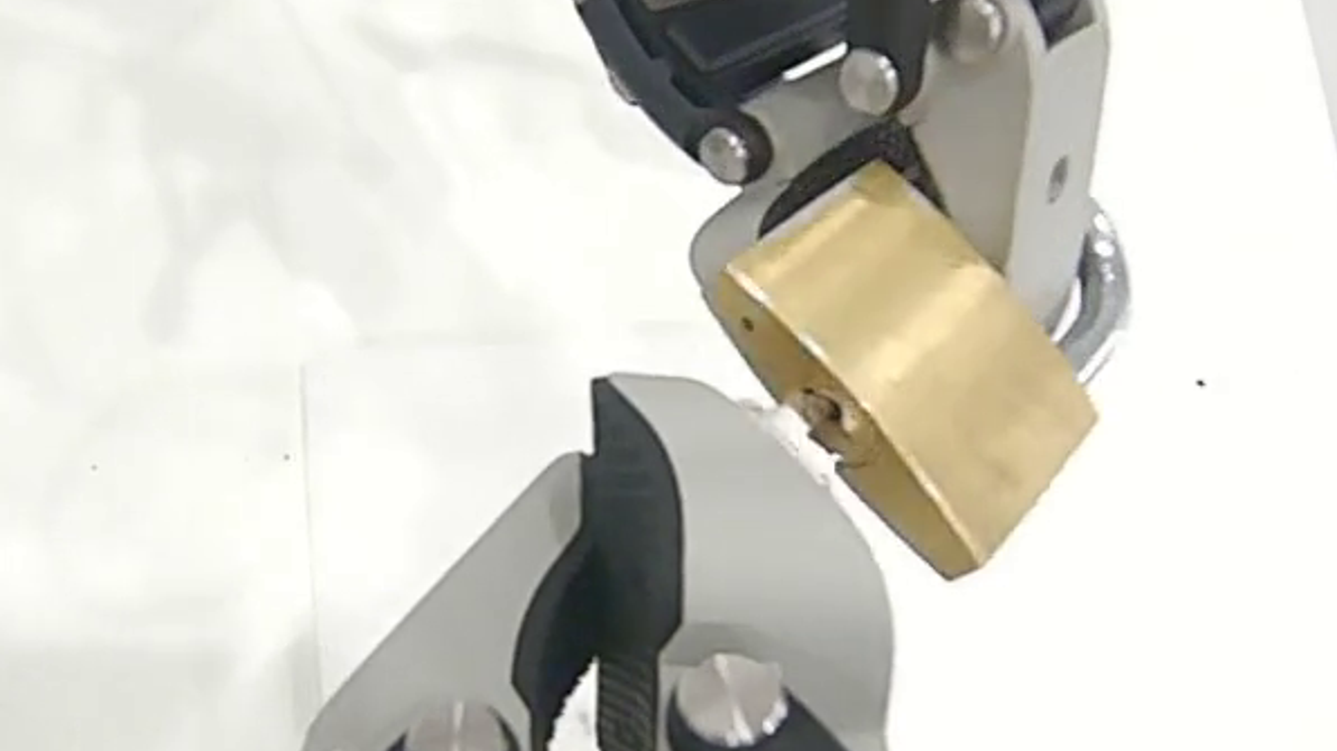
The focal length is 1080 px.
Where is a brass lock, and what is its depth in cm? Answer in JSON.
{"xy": [862, 308], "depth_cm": 12.8}
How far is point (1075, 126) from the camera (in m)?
0.132
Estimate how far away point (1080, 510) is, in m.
0.376
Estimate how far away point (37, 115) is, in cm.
30.3
